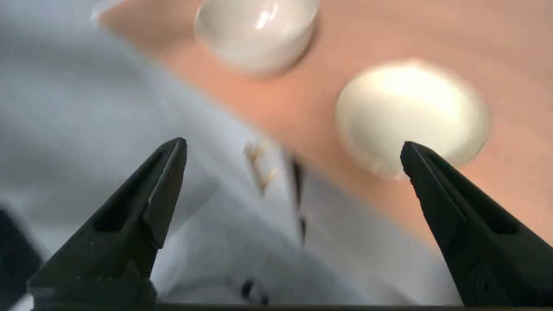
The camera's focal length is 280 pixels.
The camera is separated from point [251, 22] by 40.3 cm.
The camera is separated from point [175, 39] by 46.1 cm.
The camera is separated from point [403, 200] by 26.7 cm.
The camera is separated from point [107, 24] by 51.7 cm.
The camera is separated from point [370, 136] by 29.9 cm.
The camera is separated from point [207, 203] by 114.2 cm.
